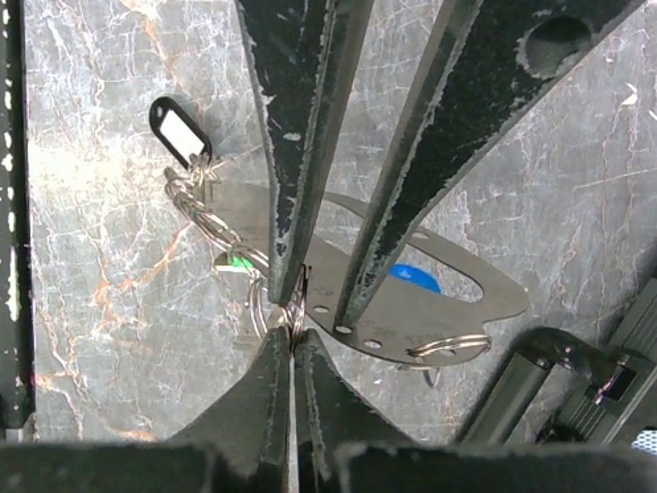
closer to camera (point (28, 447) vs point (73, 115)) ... point (28, 447)
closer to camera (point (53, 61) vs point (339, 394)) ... point (339, 394)
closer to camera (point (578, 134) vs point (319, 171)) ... point (319, 171)
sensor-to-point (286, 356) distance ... 12.2 centimetres
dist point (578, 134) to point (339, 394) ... 28.9 centimetres
